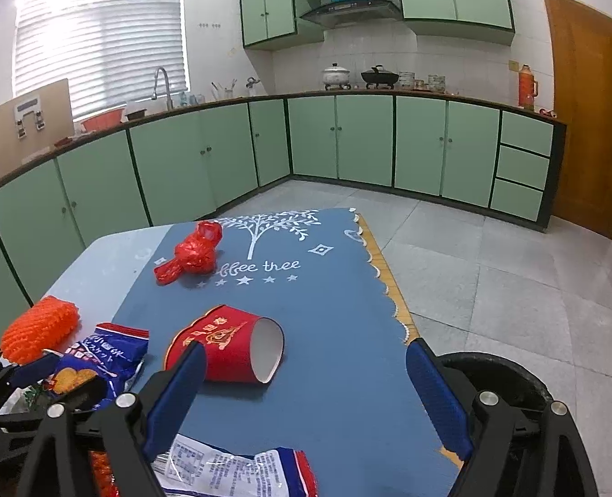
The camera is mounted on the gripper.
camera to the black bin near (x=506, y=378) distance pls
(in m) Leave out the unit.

0.380

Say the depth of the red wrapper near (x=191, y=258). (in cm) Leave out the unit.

32.0

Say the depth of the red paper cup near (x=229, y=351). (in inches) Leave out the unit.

7.1

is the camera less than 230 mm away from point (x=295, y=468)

Yes.

